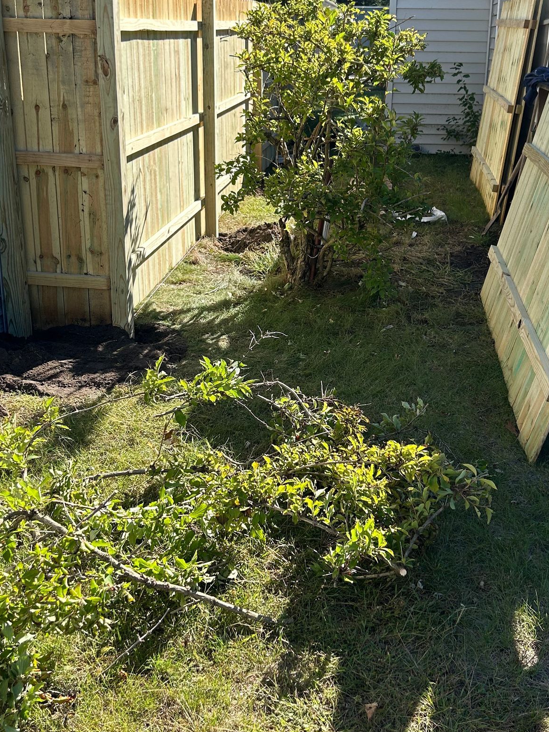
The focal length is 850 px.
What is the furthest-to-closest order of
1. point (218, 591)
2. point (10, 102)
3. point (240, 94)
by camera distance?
point (240, 94) > point (10, 102) > point (218, 591)

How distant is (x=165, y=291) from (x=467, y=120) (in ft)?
24.7

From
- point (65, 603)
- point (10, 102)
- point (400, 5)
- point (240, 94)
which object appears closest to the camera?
point (65, 603)

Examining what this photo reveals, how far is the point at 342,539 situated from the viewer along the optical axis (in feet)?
10.9

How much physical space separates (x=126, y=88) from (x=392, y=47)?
2.02 metres

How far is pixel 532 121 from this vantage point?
7.10 metres

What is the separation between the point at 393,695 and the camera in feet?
9.18

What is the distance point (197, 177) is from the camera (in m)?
7.96

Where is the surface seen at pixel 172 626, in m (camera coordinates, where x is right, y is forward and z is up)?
(-0.37, 3.07, -0.93)

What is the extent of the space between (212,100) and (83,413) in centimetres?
450

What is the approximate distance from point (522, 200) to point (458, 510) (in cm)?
292

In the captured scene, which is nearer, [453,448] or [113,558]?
[113,558]

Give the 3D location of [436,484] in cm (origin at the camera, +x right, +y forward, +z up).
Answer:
(63, 332, -46)

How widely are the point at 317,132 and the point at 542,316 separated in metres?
2.65

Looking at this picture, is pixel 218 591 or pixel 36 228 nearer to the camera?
pixel 218 591

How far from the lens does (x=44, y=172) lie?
18.1 feet

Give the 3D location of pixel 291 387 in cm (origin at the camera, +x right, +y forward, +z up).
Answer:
(10, 497, -12)

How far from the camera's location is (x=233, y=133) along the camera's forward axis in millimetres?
9702

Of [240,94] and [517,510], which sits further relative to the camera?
[240,94]

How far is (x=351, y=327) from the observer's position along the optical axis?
19.3 ft

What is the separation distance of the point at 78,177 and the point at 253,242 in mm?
2918

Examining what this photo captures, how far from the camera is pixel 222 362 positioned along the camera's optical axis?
3424 millimetres

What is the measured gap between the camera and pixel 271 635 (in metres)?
3.06
